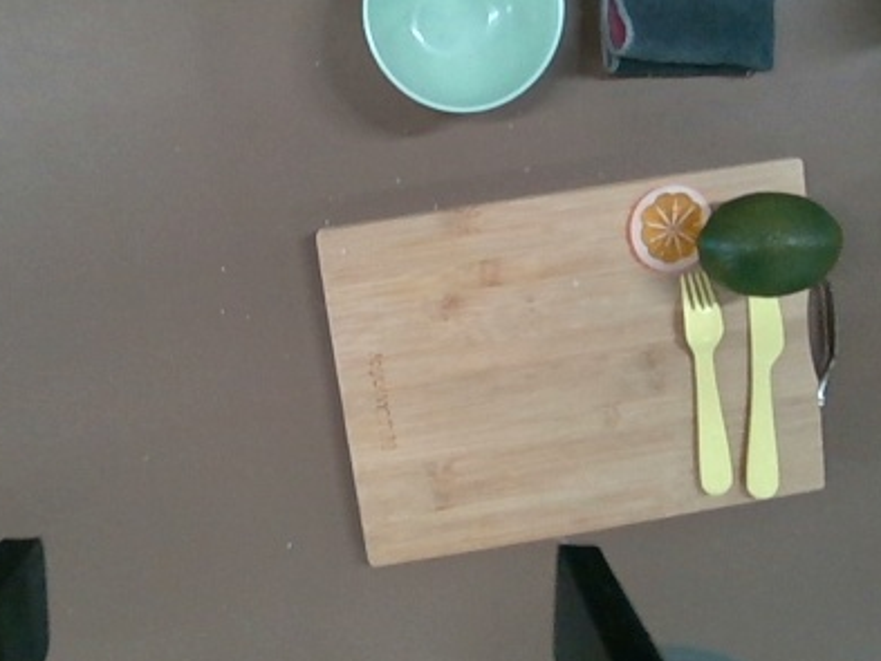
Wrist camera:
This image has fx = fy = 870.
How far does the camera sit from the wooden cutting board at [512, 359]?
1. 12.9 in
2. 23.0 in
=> 2
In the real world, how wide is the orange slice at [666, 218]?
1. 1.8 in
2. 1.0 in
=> 1
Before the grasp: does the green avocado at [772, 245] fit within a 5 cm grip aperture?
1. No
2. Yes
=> 1
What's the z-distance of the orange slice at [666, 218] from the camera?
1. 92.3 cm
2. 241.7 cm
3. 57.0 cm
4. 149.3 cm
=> 3
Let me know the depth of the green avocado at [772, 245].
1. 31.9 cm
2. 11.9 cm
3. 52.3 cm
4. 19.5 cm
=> 3
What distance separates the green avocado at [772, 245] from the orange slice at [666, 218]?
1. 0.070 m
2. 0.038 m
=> 1
